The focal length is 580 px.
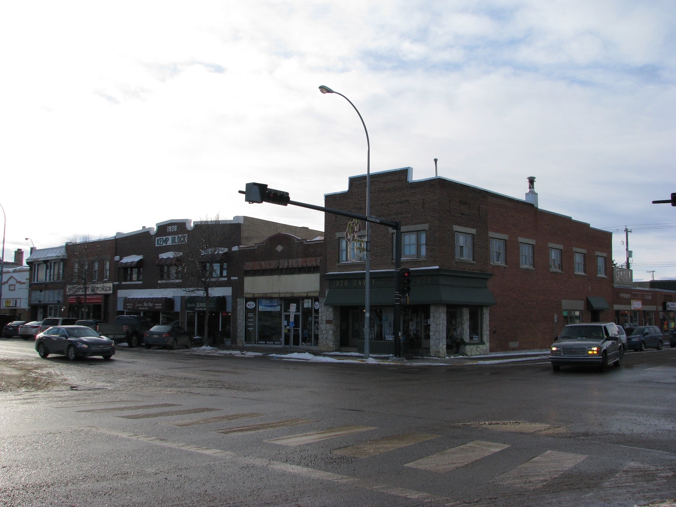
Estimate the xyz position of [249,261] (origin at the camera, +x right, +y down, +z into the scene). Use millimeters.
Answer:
(-5759, 520, 37781)

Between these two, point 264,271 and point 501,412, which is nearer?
point 501,412

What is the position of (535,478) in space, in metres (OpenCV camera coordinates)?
(2.24, 2.55, 6.60)

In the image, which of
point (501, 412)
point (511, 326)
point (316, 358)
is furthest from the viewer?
point (511, 326)

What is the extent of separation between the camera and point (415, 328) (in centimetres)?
3006

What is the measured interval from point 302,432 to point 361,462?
6.79ft

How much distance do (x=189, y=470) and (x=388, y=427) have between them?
3.75m

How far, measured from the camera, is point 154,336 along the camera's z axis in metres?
34.2

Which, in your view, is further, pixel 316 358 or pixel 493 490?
pixel 316 358

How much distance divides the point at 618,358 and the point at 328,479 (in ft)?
61.9

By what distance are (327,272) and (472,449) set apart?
82.6 ft

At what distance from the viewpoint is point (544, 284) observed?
35.8m

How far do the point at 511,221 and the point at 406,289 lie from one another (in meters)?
11.2

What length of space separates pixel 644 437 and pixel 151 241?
41199 millimetres

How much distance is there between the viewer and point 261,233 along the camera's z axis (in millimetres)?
41031

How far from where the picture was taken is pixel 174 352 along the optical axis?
1275 inches

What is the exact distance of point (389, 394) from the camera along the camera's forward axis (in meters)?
13.8

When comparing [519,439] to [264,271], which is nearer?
[519,439]

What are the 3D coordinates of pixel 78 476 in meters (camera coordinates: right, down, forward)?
(-2.96, 2.54, 6.62)

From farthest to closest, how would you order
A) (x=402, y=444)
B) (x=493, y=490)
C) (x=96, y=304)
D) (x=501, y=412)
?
1. (x=96, y=304)
2. (x=501, y=412)
3. (x=402, y=444)
4. (x=493, y=490)

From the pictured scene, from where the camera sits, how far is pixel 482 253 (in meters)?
31.1

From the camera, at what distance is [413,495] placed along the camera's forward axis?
19.5 feet

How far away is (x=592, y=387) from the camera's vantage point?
1523cm
